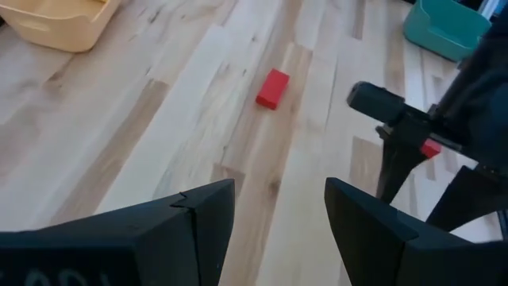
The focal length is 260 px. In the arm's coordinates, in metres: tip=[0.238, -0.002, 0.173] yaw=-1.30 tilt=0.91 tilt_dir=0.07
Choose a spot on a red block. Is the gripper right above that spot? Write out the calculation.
Red block: pixel (274, 88)
Going straight down, the gripper lands at: (223, 252)
Offset right in the picture ≈ 0.055 m
Offset up in the picture ≈ 0.215 m
Picture right, in the arm's axes = (cos(yaw), sin(yaw)) = (cos(-1.30), sin(-1.30)) = (0.267, -0.964)
Picture up, in the arm's axes = (-sin(yaw), cos(yaw)) = (0.964, 0.267)
Move = offset right × picture right + offset up × picture up = 0.055 × (0.267, -0.964) + 0.215 × (0.964, 0.267) = (0.222, 0.004) m
Target = tip + move = (0.238, -0.002) + (0.222, 0.004) = (0.460, 0.002) m
Distance to move = √(0.222² + 0.004²) = 0.222 m
Lined up (within 0.02 m)? 0.222 ≥ 0.02, so no
